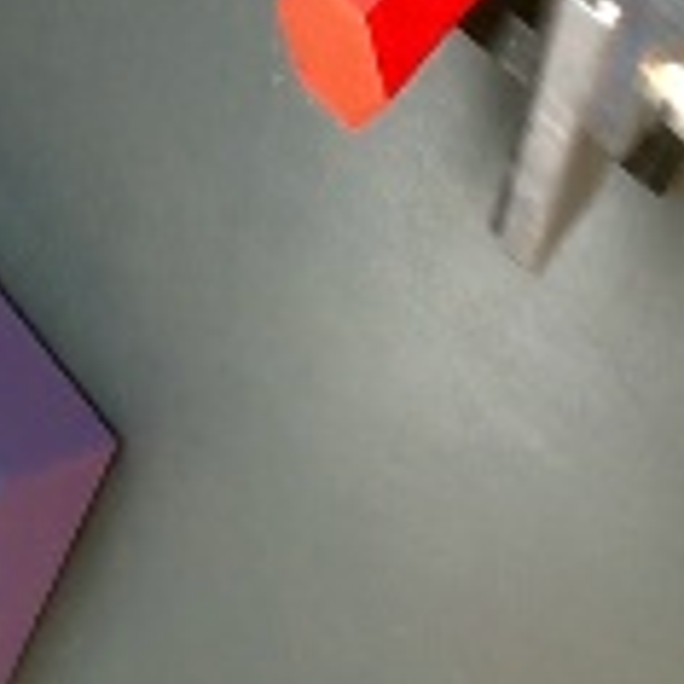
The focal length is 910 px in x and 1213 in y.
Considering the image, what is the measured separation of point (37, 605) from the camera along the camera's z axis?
10.17 inches

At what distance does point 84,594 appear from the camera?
10.20 inches

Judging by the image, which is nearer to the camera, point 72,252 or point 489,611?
point 489,611

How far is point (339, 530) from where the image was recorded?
230mm

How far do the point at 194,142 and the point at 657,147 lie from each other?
0.119 m

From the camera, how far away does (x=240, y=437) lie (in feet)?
0.782

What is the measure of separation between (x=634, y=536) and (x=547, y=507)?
1.9cm

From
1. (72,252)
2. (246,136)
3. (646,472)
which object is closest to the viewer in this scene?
(646,472)

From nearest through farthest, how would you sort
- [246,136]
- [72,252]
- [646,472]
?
[646,472] → [246,136] → [72,252]

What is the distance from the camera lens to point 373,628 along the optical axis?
22.8cm

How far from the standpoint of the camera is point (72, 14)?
0.251 meters

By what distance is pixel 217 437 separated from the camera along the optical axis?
0.241m

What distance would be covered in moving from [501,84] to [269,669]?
0.407 ft

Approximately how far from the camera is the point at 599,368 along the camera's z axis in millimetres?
205

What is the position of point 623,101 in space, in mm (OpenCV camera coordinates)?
(35, -23, 114)

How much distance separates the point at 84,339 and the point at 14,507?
0.163 ft

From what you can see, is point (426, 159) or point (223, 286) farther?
point (223, 286)

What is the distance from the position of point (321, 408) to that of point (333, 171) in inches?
1.75

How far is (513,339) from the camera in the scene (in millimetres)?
211

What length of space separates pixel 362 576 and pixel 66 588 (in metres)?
0.090

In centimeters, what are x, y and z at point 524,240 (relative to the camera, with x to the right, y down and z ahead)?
(2.7, -1.1, 13.4)

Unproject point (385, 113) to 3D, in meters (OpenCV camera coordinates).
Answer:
(0.010, -0.042, 0.219)
